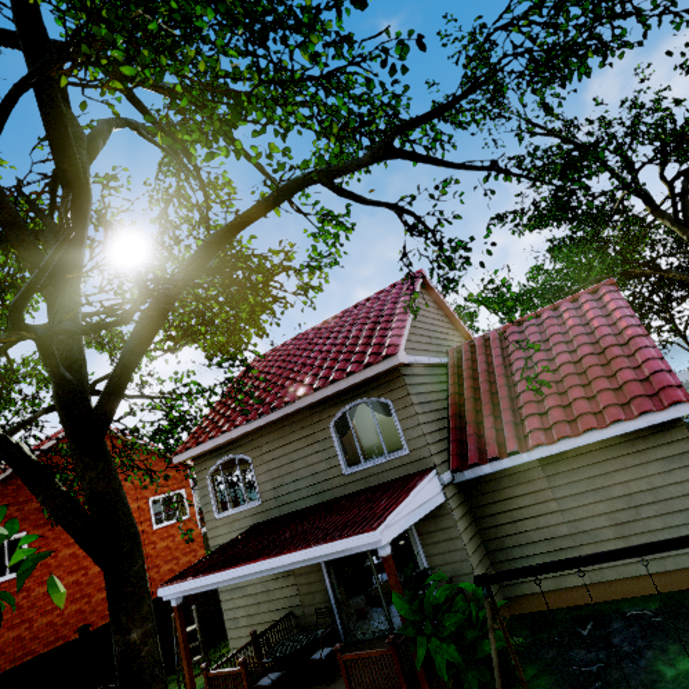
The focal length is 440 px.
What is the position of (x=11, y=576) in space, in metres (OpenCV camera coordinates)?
(-11.75, 8.15, 16.87)

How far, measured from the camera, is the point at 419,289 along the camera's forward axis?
46.1ft

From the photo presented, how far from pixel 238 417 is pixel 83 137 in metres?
9.52

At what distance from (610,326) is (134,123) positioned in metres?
11.5

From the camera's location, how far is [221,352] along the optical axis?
832 centimetres

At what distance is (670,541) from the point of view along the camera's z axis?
15.1 ft

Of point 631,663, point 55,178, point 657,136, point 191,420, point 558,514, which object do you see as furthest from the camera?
point 191,420

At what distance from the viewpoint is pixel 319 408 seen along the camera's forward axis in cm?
1229

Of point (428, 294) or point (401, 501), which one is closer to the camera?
point (401, 501)

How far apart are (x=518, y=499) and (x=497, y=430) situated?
1.60 meters

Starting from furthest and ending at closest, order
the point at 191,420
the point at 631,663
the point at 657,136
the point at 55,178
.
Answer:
the point at 191,420
the point at 657,136
the point at 631,663
the point at 55,178

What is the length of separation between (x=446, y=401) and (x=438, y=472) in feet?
9.22

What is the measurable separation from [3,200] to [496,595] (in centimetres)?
1155

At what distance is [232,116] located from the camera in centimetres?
400

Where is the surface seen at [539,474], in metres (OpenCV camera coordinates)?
(4.50, 2.96, 10.23)

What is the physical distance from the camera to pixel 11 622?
16454 millimetres

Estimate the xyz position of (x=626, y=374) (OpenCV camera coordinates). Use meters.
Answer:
(6.20, 0.66, 9.52)

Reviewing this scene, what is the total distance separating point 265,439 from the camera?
1327 cm

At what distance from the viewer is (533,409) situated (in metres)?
10.5

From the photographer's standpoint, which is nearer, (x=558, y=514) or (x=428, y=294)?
(x=558, y=514)

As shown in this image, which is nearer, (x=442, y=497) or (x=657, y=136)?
(x=442, y=497)

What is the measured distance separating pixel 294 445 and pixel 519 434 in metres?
6.00

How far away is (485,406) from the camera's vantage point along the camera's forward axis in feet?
37.9
